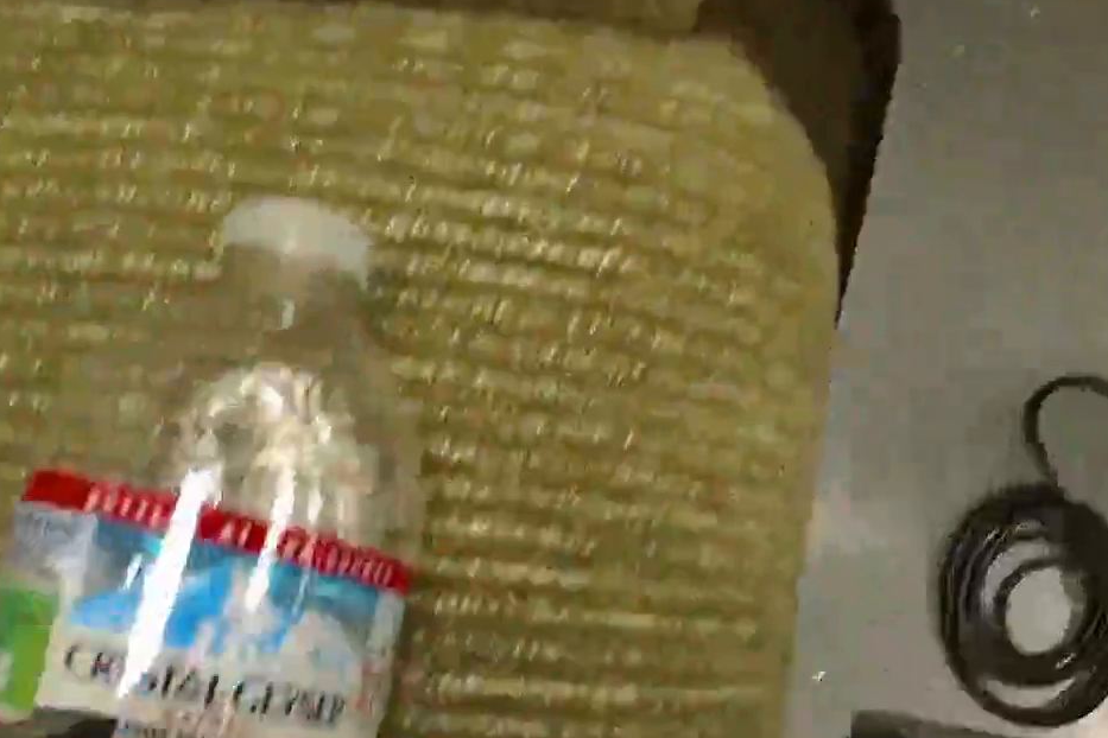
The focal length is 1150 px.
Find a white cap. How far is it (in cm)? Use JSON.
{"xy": [272, 224], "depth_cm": 19.4}
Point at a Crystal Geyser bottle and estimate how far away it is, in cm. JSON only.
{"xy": [209, 551], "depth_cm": 16.5}
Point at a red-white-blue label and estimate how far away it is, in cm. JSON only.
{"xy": [230, 641], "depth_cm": 16.3}
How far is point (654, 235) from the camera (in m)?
0.25
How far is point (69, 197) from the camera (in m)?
0.24
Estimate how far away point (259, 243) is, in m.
0.19
